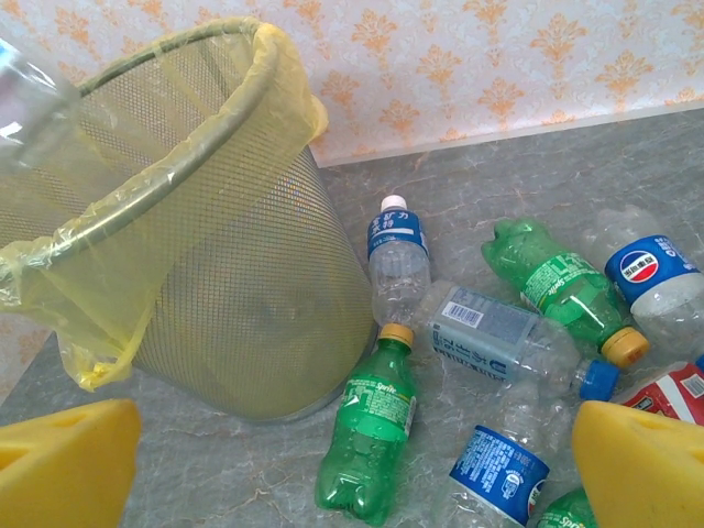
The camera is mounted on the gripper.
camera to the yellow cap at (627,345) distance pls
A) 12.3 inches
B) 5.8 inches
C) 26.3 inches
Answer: A
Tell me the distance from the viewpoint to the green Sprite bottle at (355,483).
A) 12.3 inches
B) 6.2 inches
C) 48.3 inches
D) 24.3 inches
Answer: A
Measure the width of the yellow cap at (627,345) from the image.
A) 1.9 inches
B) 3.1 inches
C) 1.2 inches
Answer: C
